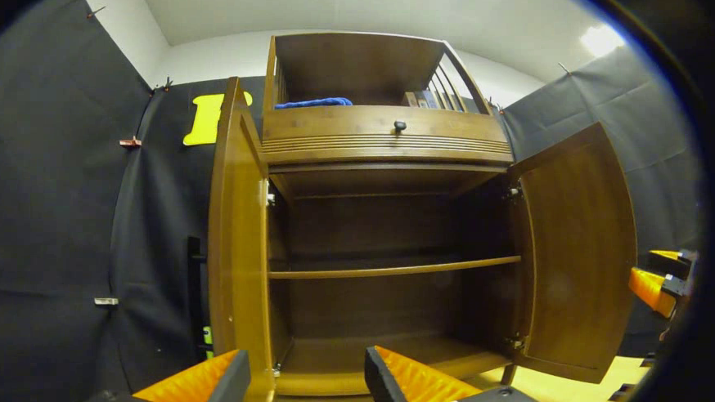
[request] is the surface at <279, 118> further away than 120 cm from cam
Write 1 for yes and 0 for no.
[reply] 0
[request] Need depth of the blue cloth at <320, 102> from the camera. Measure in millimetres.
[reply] 587
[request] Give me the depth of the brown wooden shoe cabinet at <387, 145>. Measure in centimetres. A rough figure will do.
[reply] 52
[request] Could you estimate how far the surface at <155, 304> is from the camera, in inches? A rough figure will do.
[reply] 27
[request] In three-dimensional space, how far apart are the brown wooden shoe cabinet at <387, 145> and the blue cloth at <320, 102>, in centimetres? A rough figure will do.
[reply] 21
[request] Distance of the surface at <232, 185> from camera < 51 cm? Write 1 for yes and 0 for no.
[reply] 1
